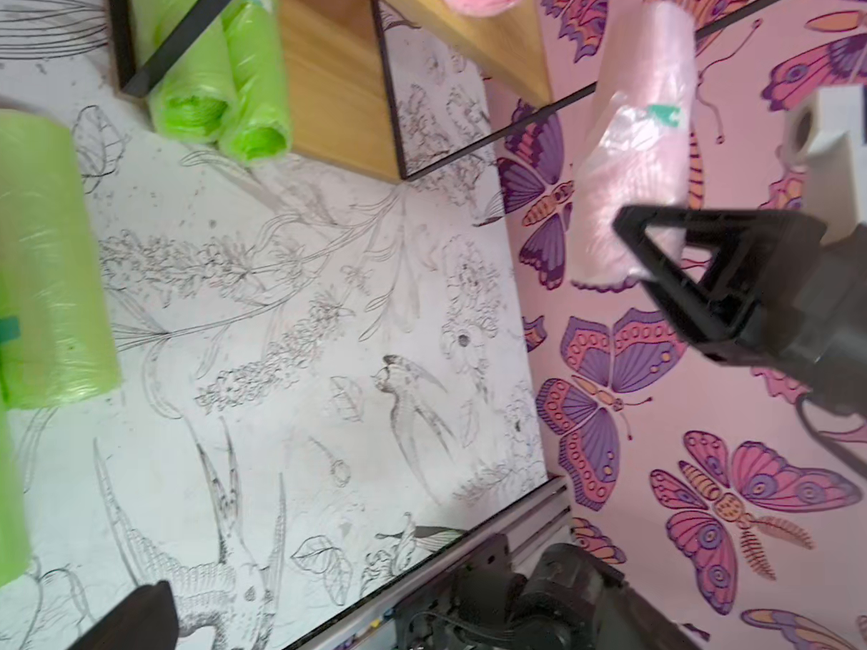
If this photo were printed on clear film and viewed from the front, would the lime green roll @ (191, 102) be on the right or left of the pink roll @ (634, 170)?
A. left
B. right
A
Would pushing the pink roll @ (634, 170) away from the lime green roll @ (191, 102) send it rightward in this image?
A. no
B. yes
B
